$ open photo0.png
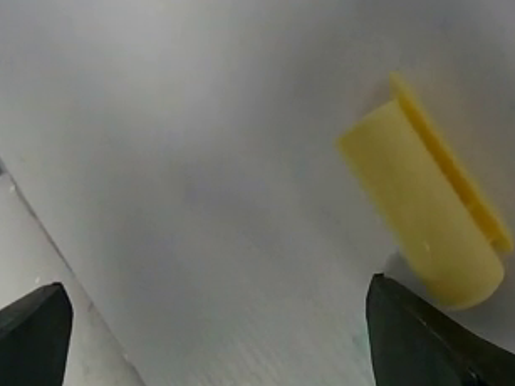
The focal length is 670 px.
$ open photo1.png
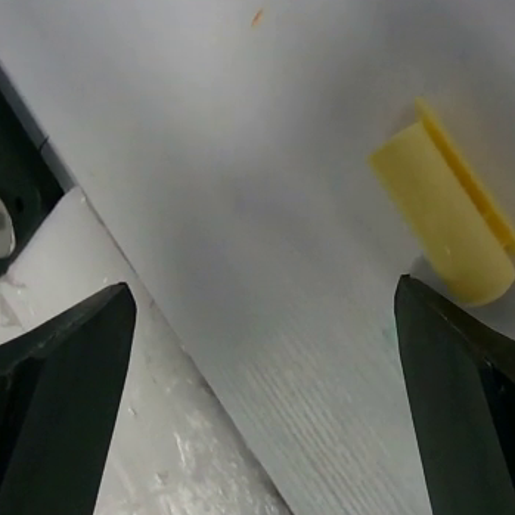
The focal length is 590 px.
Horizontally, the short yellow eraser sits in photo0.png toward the right.
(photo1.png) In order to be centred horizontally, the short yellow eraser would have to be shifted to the left.
